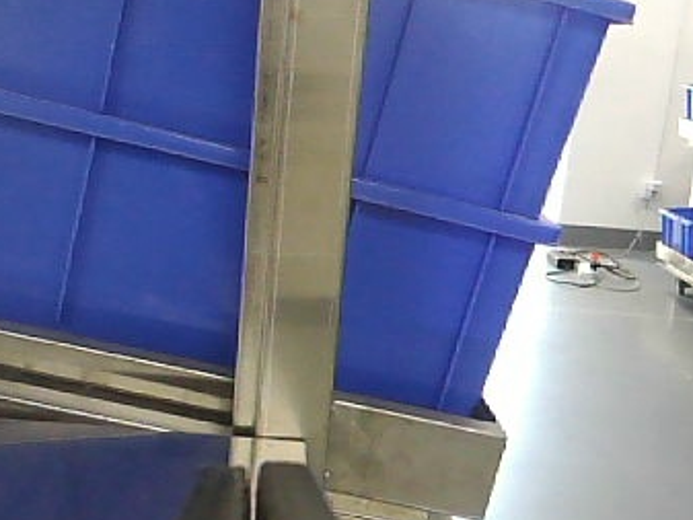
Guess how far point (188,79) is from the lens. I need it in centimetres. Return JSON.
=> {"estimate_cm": 70.8}
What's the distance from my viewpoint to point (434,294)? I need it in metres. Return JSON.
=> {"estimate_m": 0.754}
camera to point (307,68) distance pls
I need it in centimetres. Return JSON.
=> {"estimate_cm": 61.8}
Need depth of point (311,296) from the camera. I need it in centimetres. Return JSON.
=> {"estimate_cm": 64.8}
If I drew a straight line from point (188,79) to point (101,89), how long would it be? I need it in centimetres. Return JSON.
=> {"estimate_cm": 6.1}
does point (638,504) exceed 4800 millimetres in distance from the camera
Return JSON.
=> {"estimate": false}
